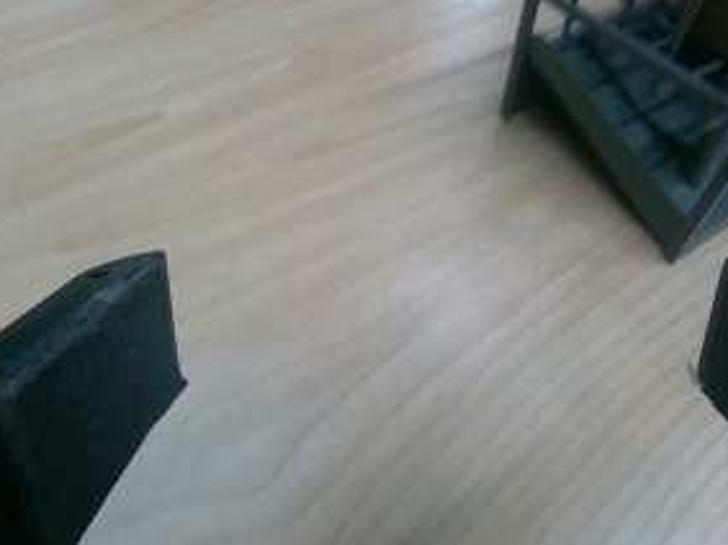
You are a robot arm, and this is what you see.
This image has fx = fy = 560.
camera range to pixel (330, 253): 20 centimeters
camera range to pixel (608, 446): 16 centimeters
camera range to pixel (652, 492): 15 centimeters
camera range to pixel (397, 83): 25 centimeters
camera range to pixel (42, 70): 26 centimeters
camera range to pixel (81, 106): 24 centimeters
